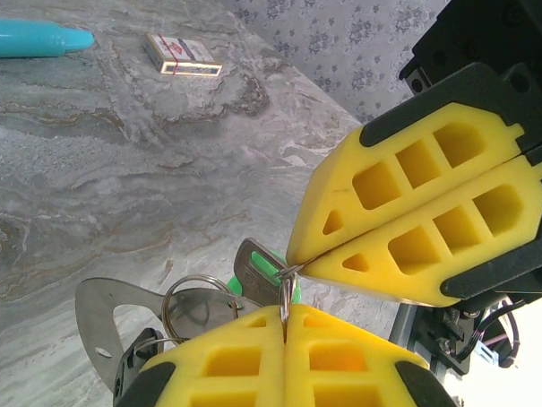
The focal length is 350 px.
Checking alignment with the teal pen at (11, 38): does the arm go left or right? left
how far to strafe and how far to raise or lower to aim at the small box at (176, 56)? 13.4 cm left, 3.7 cm up
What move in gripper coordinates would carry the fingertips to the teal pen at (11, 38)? 24.8 cm left, 6.3 cm up, 27.7 cm forward
